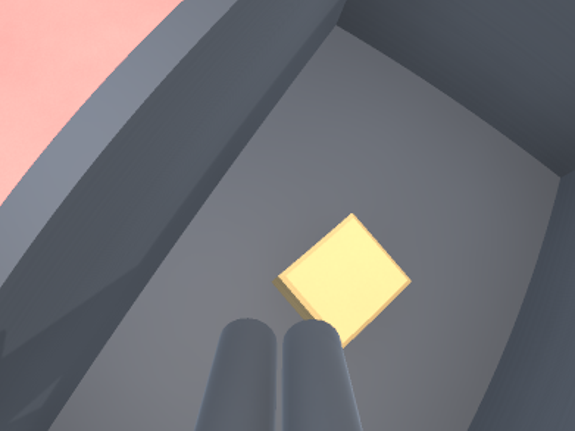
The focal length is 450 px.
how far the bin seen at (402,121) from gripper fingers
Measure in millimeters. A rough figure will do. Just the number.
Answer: 97
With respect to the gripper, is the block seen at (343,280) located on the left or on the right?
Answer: right
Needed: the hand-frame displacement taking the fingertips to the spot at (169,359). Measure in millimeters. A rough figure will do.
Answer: 31 left / 15 down / 24 forward
